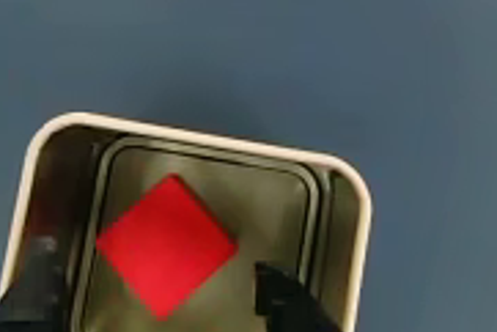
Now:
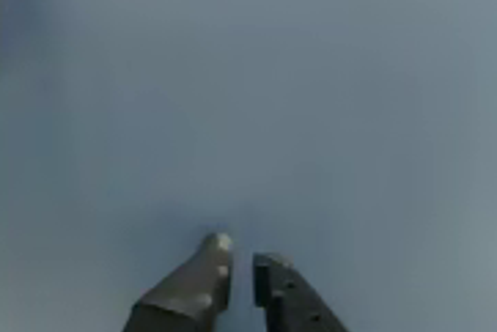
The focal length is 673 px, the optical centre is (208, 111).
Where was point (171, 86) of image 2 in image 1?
out of view
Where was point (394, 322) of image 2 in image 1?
out of view
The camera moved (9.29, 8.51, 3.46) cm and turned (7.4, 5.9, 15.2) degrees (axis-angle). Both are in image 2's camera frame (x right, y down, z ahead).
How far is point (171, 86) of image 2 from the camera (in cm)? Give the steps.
Match in image 1: out of view, so can't triangulate
Depth by eye ≈ 17.5 cm
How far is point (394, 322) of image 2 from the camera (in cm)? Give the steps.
Match in image 1: out of view, so can't triangulate
Depth by eye ≈ 16.5 cm
